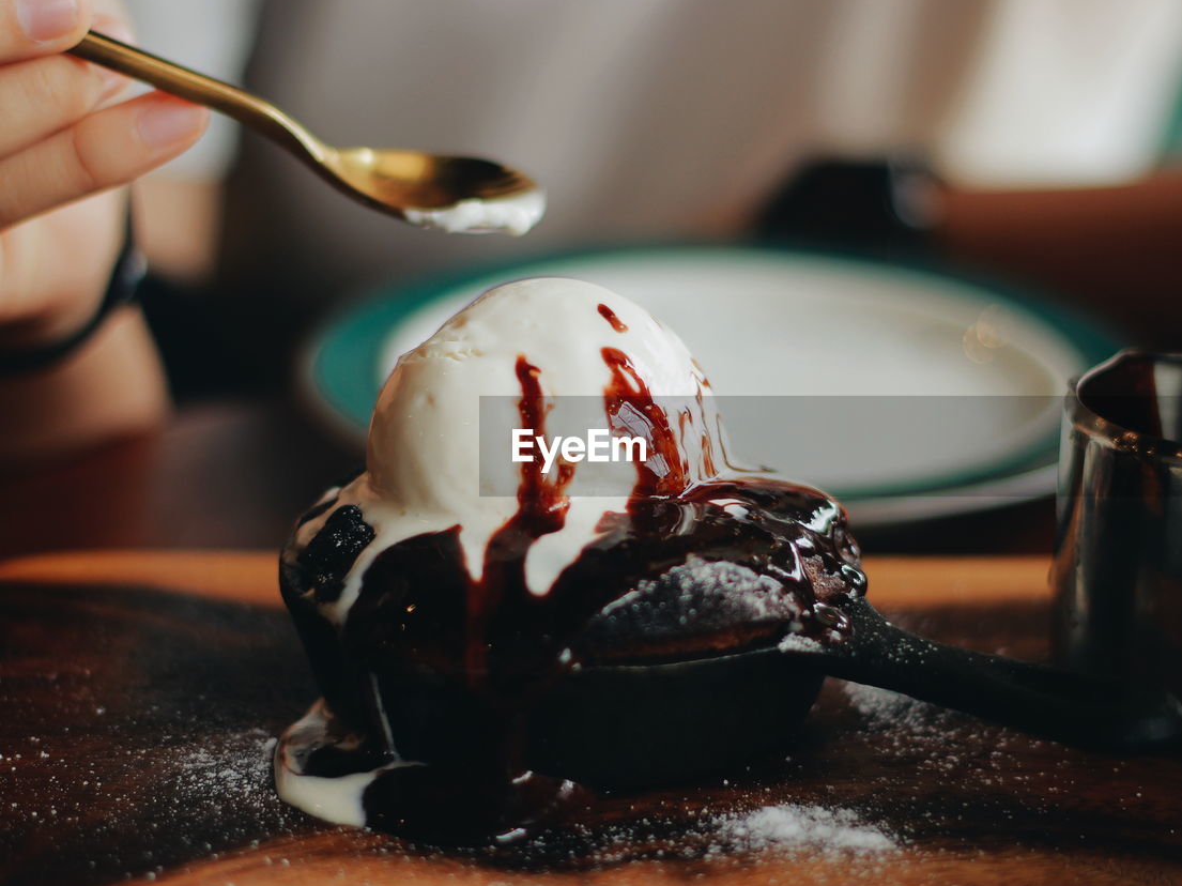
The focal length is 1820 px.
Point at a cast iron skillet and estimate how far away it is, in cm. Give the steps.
Location: (786, 684)
Endpoints: (528, 722), (1169, 696)
Size in pixels = √((1169 − 528)² + (722 − 696)²) = 642 px
Actual size ≈ 10.0 cm
Distance from the camera = focal length × actual size ÷ size in pixels = 1820 × 10.0 ÷ 642 = 28.3 cm
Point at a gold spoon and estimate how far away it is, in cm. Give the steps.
Location: (351, 166)
Endpoints: (76, 47), (532, 224)
Size in pixels = √((532 − 76)² + (224 − 47)²) = 489 px
Actual size ≈ 9.3 cm
Distance from the camera = focal length × actual size ÷ size in pixels = 1820 × 9.3 ÷ 489 = 34.6 cm
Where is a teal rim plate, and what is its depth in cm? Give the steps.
Location: (804, 345)
Endpoints: (327, 322), (1061, 394)
Size in pixels = √((1061 − 327)² + (394 − 322)²) = 738 px
Actual size ≈ 19.2 cm
Distance from the camera = focal length × actual size ÷ size in pixels = 1820 × 19.2 ÷ 738 = 47.3 cm
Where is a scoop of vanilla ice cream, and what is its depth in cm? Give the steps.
Location: (571, 397)
Endpoints: (300, 540), (670, 331)
Size in pixels = √((670 − 300)² + (540 − 331)²) = 425 px
Actual size ≈ 6.9 cm
Distance from the camera = focal length × actual size ÷ size in pixels = 1820 × 6.9 ÷ 425 = 29.5 cm
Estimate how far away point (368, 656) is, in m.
0.275
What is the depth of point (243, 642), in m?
0.334
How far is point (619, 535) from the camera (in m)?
0.285
